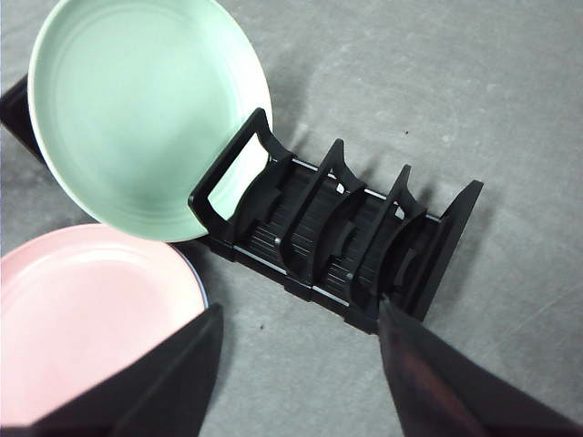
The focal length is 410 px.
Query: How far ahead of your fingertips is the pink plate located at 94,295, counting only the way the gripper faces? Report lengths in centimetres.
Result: 19.9cm.
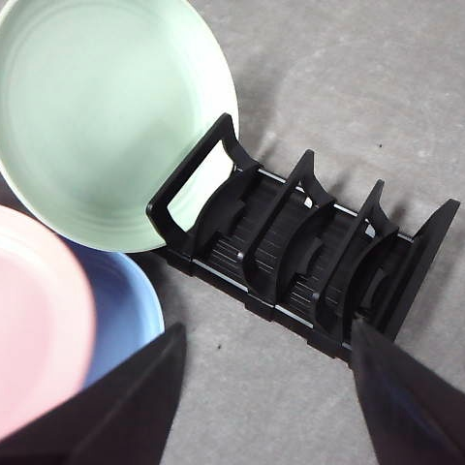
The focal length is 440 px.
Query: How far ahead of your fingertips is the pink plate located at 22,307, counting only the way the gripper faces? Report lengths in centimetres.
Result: 17.0cm.
